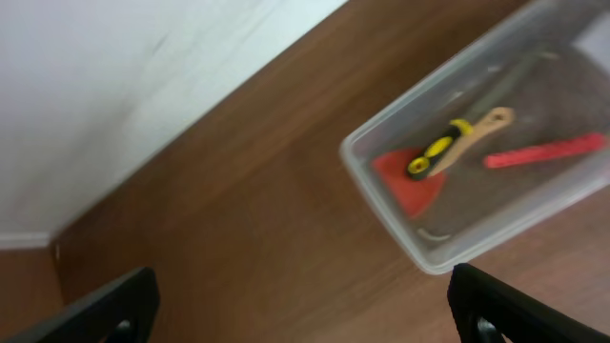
- camera range to pixel (348,31): 20 inches
- pixel (247,303) camera range: 19 inches
- proximity winner pixel (182,251) vs pixel (409,139): Pixel (409,139)
- pixel (513,166) depth estimate: 16 inches
- pixel (550,170) camera distance: 15 inches
- viewer distance to pixel (398,258): 17 inches
